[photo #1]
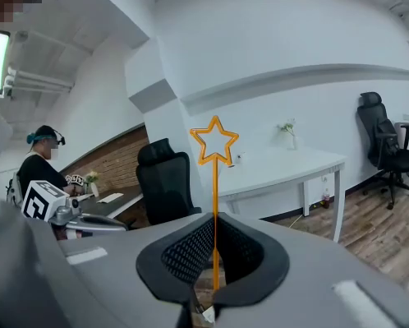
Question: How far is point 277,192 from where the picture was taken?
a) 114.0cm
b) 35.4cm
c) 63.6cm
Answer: a)

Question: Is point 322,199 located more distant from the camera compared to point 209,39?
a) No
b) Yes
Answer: b)

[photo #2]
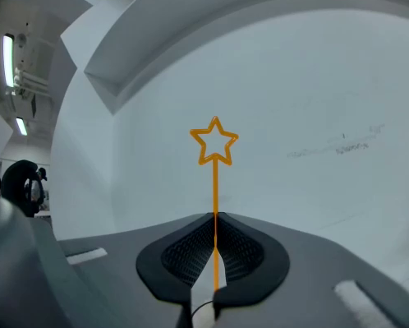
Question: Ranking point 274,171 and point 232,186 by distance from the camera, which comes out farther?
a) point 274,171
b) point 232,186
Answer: b)

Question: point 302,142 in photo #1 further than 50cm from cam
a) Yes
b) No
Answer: a)

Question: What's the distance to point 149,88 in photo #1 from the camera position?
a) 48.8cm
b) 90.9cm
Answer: b)

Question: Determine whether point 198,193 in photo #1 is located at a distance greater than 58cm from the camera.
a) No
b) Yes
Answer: b)

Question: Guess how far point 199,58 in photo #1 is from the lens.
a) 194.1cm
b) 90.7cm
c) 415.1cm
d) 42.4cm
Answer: b)

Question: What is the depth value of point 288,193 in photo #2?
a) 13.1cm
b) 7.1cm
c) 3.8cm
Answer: a)

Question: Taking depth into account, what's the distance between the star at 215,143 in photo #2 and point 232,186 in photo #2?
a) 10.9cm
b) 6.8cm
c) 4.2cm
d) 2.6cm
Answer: b)

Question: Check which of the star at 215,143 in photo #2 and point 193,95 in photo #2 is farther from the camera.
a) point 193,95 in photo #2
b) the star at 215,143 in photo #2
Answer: a)

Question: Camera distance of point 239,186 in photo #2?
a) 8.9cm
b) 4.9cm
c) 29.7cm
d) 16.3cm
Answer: d)

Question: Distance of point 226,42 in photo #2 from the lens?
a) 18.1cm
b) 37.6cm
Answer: a)

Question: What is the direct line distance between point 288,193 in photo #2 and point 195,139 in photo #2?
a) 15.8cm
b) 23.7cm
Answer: a)

